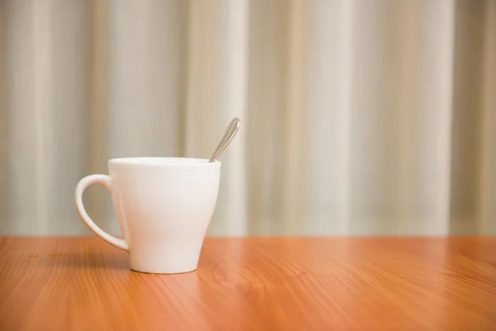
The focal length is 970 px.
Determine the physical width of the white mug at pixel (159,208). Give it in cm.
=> approximately 8.9 cm
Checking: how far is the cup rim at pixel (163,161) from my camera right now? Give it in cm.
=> approximately 80.2 cm
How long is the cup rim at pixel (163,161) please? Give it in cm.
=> approximately 9.1 cm
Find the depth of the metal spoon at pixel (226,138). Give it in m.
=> approximately 0.806 m
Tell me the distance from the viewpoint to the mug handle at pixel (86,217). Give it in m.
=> approximately 0.771 m
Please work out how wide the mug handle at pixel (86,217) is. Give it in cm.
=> approximately 3.1 cm
